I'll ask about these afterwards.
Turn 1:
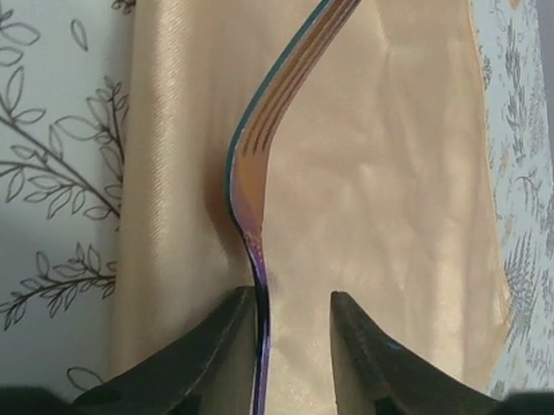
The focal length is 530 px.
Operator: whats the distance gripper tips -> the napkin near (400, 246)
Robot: 9.7 centimetres
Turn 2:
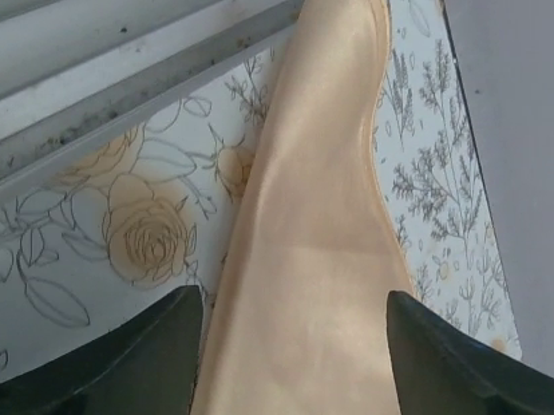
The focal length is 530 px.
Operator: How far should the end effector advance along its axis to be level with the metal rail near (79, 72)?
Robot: 5.4 centimetres
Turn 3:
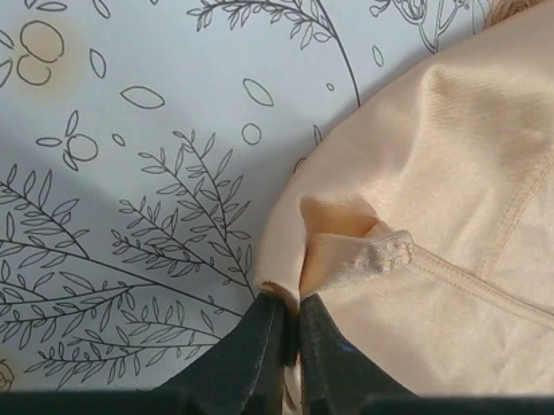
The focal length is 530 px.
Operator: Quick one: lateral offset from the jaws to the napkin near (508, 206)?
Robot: right by 8.8 centimetres
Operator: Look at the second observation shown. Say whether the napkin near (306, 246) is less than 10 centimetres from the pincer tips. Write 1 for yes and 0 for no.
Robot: 1
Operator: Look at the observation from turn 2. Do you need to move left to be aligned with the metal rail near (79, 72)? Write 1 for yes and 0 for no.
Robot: 1
